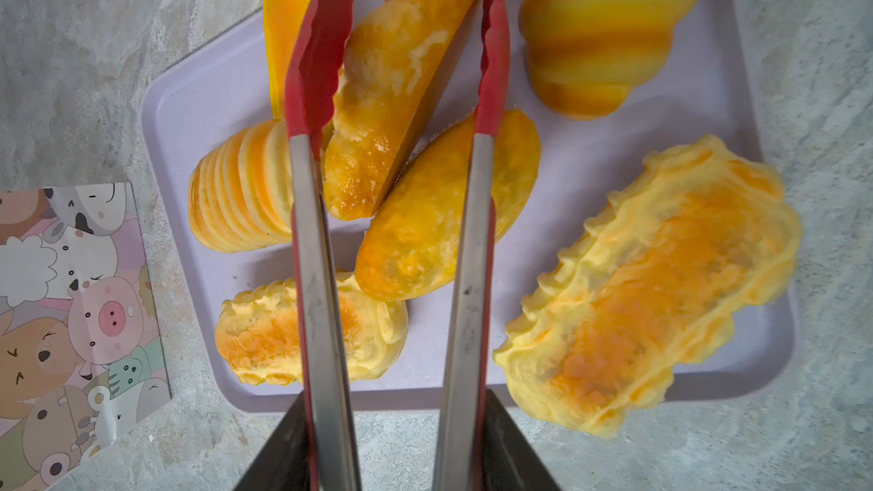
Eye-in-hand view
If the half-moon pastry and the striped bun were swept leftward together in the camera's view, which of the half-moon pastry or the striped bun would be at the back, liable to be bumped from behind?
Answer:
the striped bun
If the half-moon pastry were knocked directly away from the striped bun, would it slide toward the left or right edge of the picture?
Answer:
left
